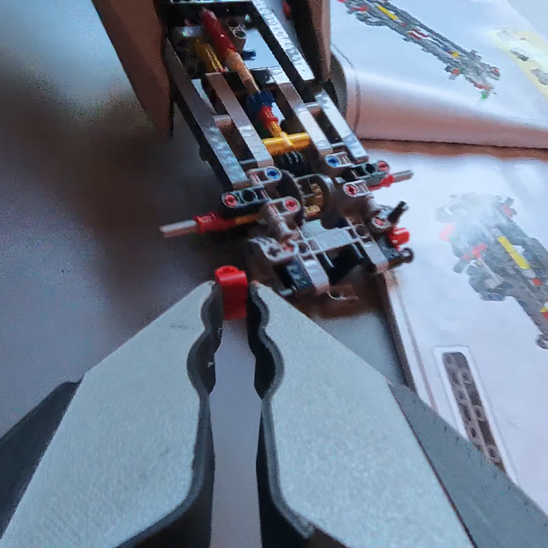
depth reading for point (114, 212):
23.6 cm
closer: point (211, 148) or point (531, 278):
Point (211, 148)
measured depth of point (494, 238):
26.9 cm
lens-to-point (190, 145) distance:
27.8 cm
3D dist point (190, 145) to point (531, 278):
18.6 cm
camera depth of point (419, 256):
25.1 cm
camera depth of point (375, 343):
21.8 cm
